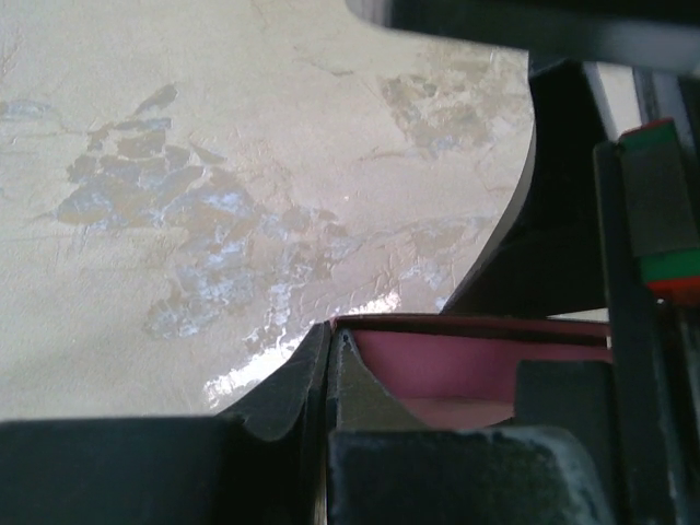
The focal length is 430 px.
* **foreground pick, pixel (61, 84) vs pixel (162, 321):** Pixel (162, 321)
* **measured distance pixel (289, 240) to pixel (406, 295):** 8 cm
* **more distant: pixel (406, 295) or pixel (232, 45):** Pixel (232, 45)
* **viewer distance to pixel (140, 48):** 29 cm
